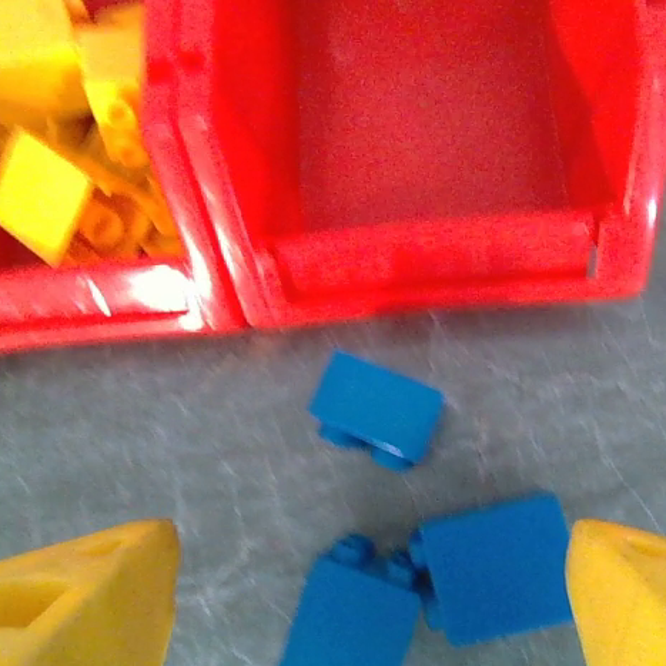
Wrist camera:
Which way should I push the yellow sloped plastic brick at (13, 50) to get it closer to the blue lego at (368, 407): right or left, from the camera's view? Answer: right
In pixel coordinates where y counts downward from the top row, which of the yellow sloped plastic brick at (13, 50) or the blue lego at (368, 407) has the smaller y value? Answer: the yellow sloped plastic brick
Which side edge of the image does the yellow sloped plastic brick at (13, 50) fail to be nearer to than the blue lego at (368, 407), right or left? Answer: right
